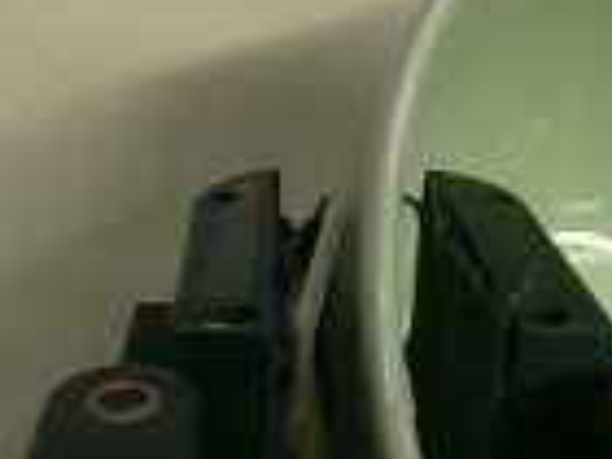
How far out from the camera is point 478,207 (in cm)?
9.6

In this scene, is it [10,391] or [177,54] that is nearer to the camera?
[10,391]

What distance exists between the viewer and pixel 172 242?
0.136 m

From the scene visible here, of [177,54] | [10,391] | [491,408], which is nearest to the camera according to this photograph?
[491,408]

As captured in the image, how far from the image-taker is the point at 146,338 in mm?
88

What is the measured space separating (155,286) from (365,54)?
0.056 metres

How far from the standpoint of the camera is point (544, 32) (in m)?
0.138

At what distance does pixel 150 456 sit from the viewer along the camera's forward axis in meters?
0.064

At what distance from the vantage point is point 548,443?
3.08 inches

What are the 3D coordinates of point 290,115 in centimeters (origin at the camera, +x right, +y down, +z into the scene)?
(-0.3, -1.8, 15.1)

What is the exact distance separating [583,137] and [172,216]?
0.238 feet

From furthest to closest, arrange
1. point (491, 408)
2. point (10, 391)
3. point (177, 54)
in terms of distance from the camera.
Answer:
point (177, 54) → point (10, 391) → point (491, 408)

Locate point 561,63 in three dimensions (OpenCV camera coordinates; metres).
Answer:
(0.039, -0.026, 0.148)

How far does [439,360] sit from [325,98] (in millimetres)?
73

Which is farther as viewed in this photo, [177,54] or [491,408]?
[177,54]

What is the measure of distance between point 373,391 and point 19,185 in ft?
0.238

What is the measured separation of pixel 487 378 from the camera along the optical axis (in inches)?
3.13

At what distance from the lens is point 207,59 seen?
0.150 meters

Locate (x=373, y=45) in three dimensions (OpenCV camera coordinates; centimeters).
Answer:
(1.1, -3.1, 16.2)

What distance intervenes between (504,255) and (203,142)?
68 mm

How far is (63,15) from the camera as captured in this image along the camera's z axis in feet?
0.476

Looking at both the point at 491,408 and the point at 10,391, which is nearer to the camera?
the point at 491,408

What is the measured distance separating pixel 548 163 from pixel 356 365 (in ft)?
0.302
